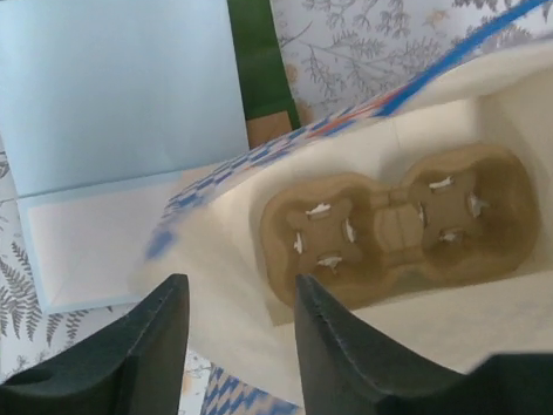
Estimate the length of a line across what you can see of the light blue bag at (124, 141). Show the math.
Physical span ≈ 20.4 cm
Opposite edges: (8, 159), (244, 123)
Span in the image = sqrt((244 - 8)^2 + (159 - 123)^2) = 239 px
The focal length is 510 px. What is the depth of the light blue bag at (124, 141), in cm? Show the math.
Depth = focal length * physical span / span in the image = 510 * 20.4 / 239 = 43.5 cm
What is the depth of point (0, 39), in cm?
40.2
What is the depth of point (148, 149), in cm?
42.7
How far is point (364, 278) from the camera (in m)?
0.41
